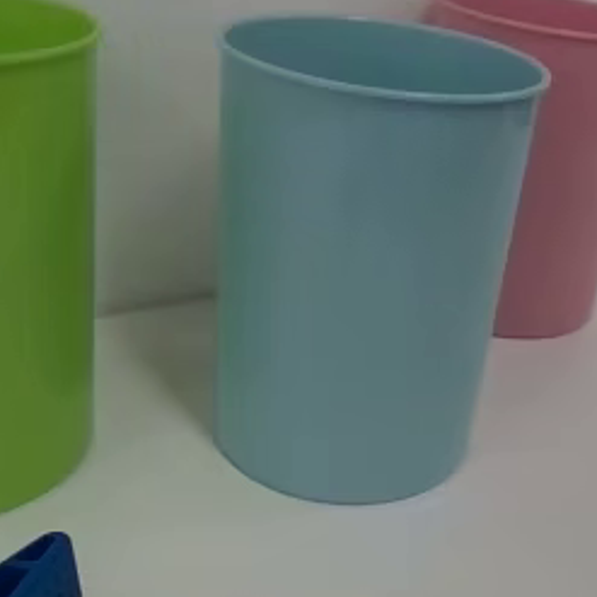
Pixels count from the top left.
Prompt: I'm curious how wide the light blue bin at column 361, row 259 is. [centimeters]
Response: 14.2 cm

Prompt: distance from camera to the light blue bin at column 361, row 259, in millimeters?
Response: 439 mm

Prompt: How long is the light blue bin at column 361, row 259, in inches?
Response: 10.6 in

